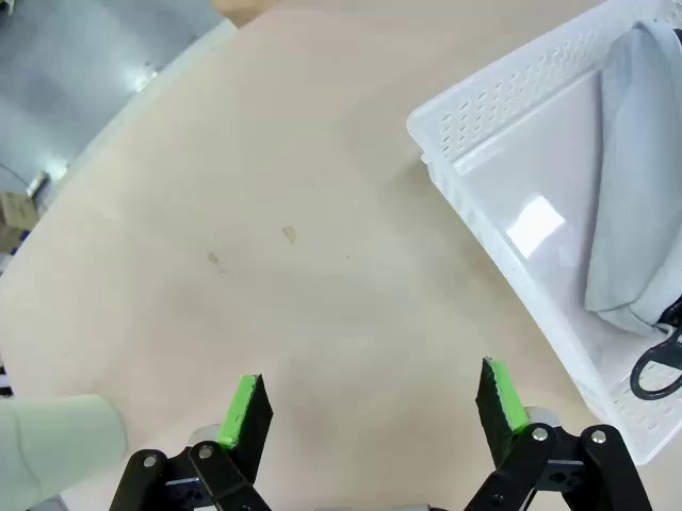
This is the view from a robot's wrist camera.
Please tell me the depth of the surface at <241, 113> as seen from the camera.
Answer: 28.4 centimetres
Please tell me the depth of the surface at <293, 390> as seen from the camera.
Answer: 24.8 centimetres
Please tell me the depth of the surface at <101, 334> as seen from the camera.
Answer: 28.2 centimetres
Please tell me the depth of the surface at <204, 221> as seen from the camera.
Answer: 27.7 centimetres
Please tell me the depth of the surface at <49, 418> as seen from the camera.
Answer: 18.9 centimetres
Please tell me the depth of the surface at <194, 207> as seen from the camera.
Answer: 28.0 centimetres
